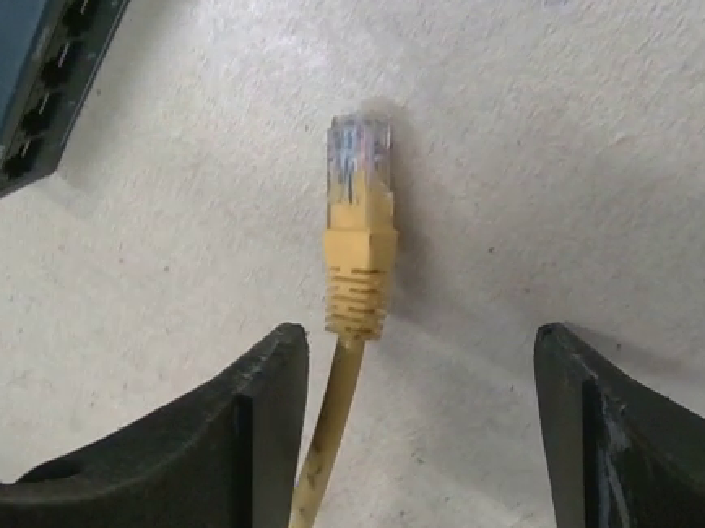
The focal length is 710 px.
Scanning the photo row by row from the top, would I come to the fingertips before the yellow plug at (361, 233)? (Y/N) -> N.
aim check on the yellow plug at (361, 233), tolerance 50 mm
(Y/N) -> Y.
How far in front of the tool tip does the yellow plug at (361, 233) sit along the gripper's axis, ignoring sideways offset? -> Looking down the gripper's axis, the fingertips are behind the yellow plug at (361, 233) by 0.7 in.
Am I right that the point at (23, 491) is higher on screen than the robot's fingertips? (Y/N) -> N.
